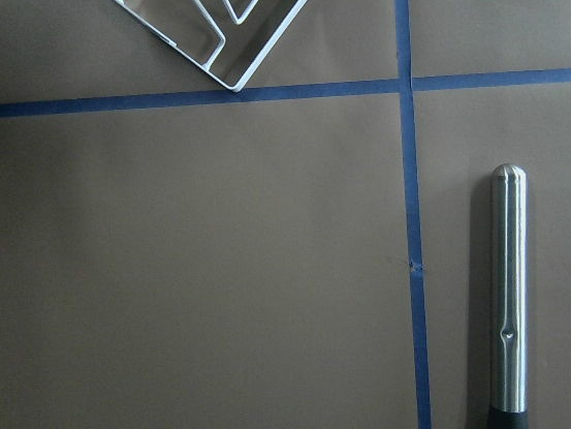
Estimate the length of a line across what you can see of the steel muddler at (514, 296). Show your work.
Actual size ≈ 2.3 cm
Endpoints: (493, 296), (527, 296)
Size in the image = 527 − 493 = 34 px
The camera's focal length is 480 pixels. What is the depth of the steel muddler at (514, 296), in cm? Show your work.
Depth = focal length × actual size ÷ size in the image = 480 × 2.3 ÷ 34 = 32.5 cm
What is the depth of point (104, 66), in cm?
34.4
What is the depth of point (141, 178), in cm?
34.7
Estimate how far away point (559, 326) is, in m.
0.354
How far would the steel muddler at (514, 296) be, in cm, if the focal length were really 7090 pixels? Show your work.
Depth = focal length × actual size ÷ size in the image = 7090 × 2.3 ÷ 34 = 479.6 cm
